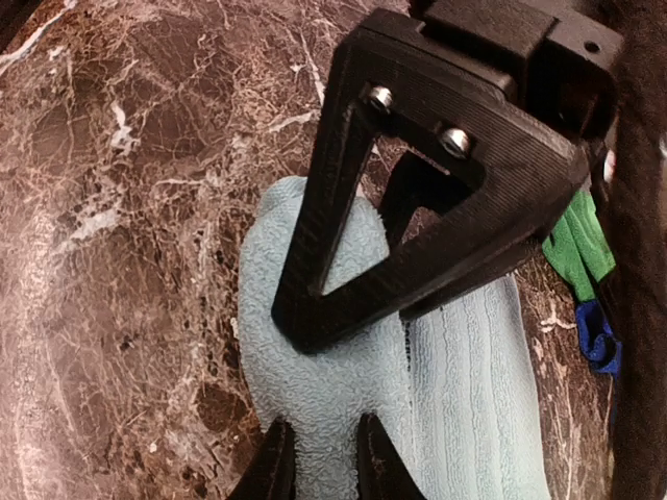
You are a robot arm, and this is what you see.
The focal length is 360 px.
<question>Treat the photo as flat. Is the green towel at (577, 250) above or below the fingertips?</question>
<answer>The green towel at (577, 250) appears above the fingertips in the photo.</answer>
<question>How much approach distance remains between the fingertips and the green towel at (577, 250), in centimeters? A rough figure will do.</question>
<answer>Close to 15 cm.</answer>
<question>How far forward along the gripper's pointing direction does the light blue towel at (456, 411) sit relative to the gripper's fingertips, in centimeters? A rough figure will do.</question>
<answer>Around 3 cm to go.</answer>
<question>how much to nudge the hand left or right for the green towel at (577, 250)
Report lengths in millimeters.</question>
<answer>It's 200 mm right.</answer>
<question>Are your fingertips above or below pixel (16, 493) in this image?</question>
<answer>In the image, the fingertips are above pixel (16, 493).</answer>
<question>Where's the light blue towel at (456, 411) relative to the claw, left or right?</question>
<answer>Easy: right.</answer>
